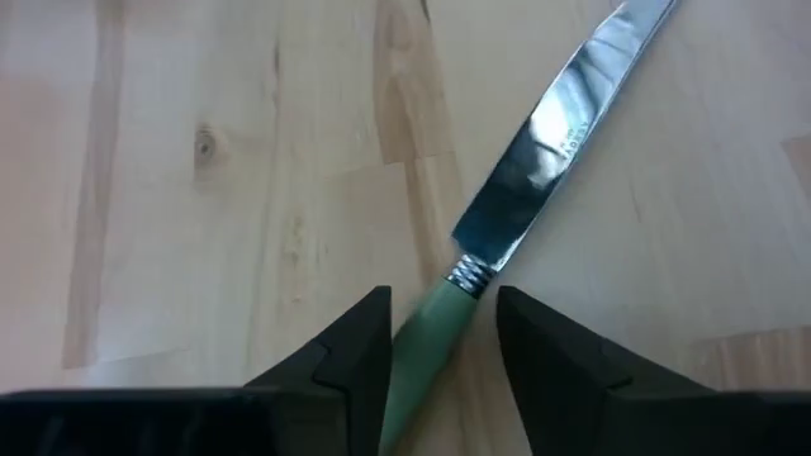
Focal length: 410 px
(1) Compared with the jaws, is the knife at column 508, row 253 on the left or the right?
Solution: It's right for the knife at column 508, row 253.
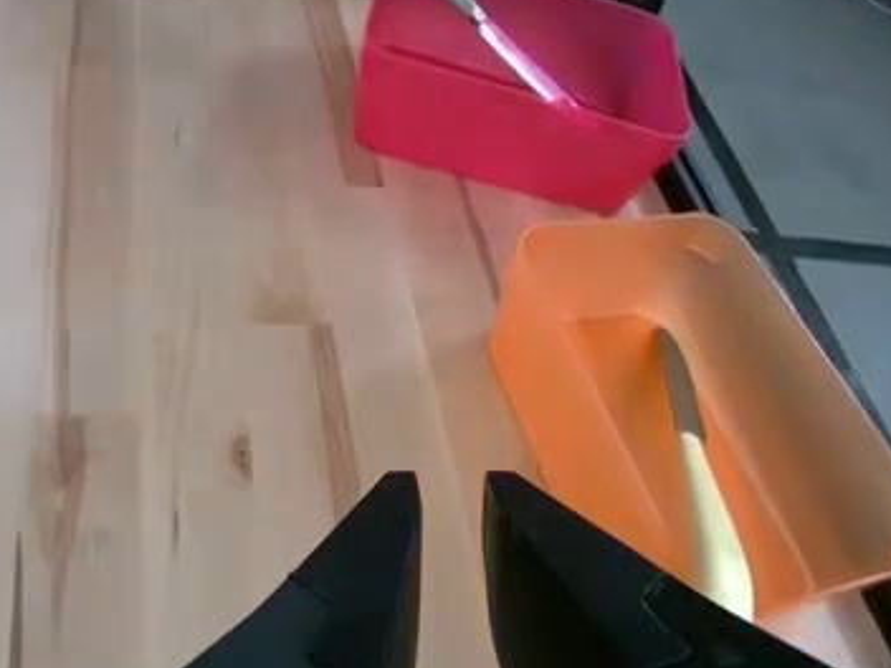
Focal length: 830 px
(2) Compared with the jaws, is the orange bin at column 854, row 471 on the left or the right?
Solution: It's right for the orange bin at column 854, row 471.
